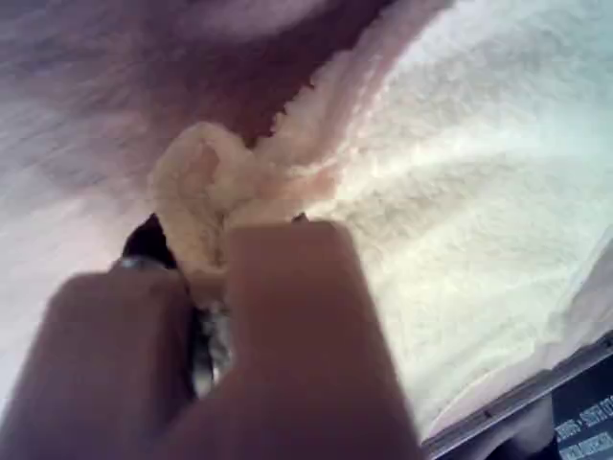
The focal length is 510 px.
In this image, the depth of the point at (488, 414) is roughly 58.5 cm.
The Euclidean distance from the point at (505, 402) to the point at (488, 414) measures 2.5 cm.
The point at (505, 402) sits 58.9 cm from the camera.
